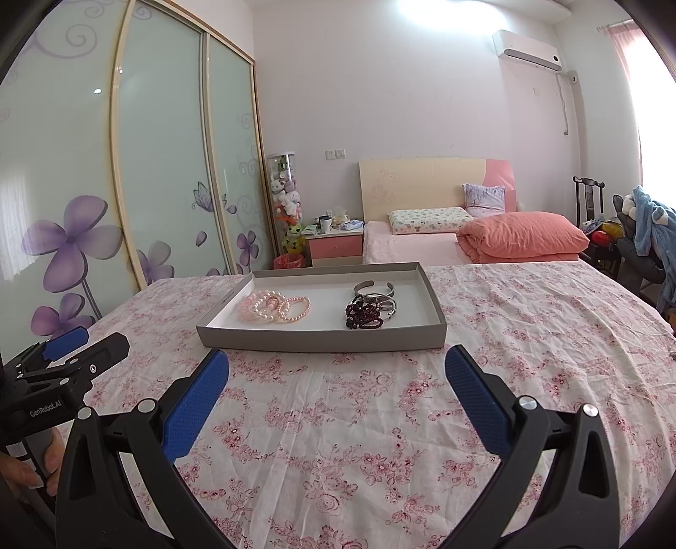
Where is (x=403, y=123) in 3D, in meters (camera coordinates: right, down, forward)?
(0.585, -1.334, 1.974)

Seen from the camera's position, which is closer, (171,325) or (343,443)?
(343,443)

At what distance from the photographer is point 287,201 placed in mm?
2155

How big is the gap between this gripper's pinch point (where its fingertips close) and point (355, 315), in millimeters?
227

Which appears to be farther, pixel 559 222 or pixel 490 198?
pixel 490 198

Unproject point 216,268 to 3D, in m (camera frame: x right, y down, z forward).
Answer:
(-0.778, -0.036, 1.563)

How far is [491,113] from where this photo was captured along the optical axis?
1.788m

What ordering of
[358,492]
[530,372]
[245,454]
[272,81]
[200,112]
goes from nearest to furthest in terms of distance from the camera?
[358,492], [245,454], [530,372], [200,112], [272,81]

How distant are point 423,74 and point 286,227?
1.933 metres

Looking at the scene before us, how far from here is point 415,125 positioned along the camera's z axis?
1964mm

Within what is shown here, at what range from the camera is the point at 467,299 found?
0.376 metres

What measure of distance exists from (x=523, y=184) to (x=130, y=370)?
114.89 inches

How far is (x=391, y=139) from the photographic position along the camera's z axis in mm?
2044

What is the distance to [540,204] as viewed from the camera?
2007mm

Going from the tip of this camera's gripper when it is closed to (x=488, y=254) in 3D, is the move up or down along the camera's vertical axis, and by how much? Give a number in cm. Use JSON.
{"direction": "up", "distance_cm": 13.1}

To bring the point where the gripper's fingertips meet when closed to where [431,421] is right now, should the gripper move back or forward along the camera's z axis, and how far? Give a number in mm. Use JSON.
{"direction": "forward", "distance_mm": 61}

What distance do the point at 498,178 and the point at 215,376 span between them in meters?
2.569

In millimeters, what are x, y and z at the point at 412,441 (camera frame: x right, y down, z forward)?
(61, 137, 175)

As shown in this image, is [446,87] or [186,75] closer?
[186,75]

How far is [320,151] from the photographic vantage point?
215.8 cm

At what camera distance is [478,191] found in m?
1.921

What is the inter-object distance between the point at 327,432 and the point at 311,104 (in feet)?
8.106

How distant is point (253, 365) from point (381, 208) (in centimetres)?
209.8

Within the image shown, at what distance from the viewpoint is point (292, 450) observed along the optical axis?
0.179m

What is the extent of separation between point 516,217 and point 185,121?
193.1cm

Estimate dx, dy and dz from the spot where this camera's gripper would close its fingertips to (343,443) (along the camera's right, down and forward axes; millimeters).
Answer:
(4, 104, 54)

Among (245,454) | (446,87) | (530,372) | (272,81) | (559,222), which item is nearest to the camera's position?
(245,454)
